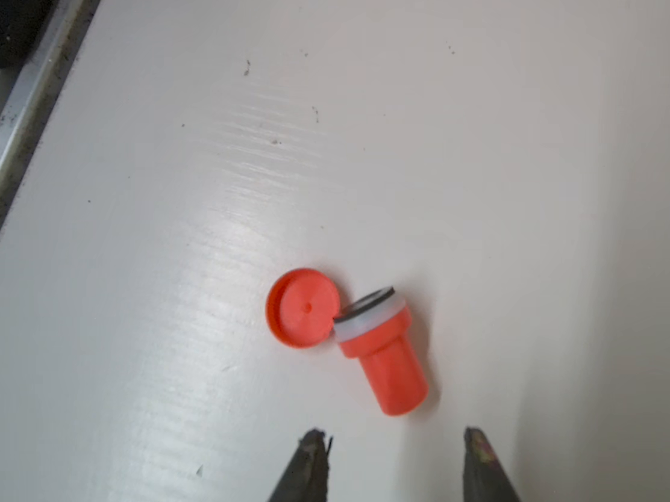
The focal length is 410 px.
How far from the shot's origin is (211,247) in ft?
0.530

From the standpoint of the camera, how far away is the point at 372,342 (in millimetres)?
132

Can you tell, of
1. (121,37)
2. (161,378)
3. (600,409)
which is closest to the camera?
(600,409)

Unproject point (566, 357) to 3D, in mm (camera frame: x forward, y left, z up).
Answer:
(138, -84, -36)

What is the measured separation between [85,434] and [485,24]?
0.210 meters

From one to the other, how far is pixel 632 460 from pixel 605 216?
3.20 inches

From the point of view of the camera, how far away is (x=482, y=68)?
0.514 ft

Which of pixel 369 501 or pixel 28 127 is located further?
pixel 28 127

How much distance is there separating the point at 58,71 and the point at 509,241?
0.193m

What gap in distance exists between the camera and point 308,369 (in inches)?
5.91

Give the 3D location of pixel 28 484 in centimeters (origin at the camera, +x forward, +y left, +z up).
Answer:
(15.9, 10.1, -7.3)

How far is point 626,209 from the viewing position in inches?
5.57

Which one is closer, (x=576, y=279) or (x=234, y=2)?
(x=576, y=279)

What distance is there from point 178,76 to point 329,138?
0.222ft

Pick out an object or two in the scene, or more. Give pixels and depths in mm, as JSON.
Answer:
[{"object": "cap", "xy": [303, 307], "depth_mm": 152}, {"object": "stamp", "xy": [382, 359], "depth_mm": 134}]

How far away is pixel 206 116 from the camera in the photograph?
169mm

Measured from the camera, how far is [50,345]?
165 mm

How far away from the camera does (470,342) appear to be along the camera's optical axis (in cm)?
14.3
